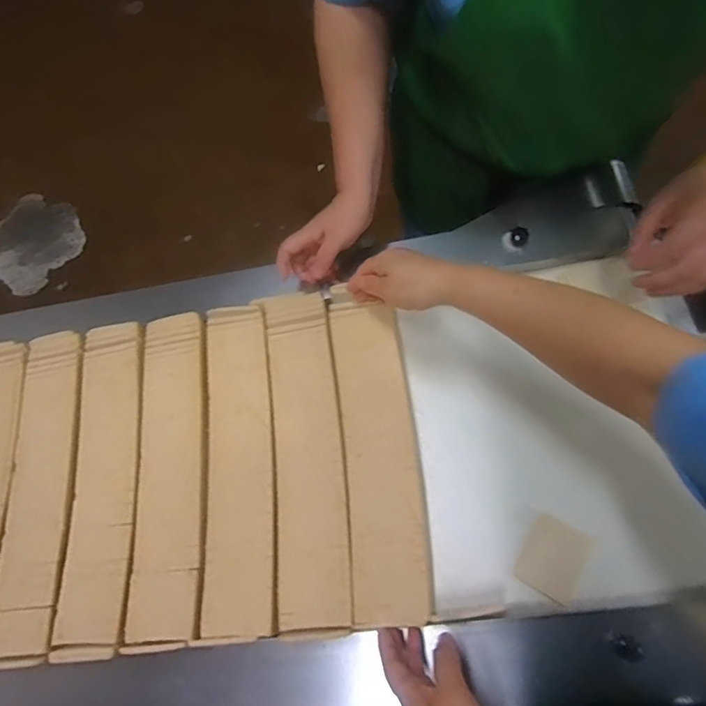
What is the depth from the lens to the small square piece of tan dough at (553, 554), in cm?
53.5
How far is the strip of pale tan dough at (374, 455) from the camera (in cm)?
55.6
